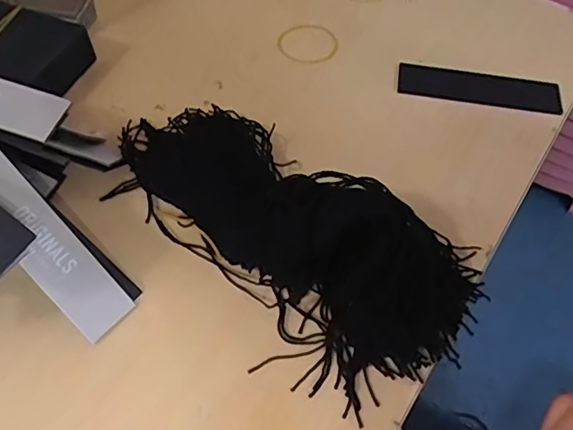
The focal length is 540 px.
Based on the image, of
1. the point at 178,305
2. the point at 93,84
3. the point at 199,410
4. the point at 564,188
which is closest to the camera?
the point at 199,410

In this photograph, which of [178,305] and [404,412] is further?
[178,305]

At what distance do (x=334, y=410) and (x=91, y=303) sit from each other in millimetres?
146

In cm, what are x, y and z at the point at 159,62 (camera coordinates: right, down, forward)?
(-10.3, -12.4, 43.9)

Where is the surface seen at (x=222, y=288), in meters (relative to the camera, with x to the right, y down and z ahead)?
(-0.039, 0.044, 0.324)

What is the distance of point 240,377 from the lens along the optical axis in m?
0.295

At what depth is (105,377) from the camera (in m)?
0.291

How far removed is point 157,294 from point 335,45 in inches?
10.41

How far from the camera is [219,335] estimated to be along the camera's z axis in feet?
1.013

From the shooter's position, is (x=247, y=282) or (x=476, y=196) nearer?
(x=247, y=282)

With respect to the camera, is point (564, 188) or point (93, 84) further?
point (564, 188)

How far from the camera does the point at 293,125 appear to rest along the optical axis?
400 mm

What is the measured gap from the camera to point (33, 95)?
1.032 feet

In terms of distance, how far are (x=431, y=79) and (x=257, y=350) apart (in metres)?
0.259

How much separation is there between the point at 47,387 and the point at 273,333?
124 millimetres

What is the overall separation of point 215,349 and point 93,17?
31.6cm

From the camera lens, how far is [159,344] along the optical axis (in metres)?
0.304

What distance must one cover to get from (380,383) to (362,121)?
0.200 m

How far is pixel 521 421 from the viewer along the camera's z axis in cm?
96.1

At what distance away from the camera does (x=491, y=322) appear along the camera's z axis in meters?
1.063

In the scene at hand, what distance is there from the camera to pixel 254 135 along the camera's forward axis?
0.381m

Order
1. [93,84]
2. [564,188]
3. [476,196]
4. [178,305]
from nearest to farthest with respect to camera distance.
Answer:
[178,305], [476,196], [93,84], [564,188]

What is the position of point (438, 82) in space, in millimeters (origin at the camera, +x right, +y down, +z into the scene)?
(120, -105, 428)
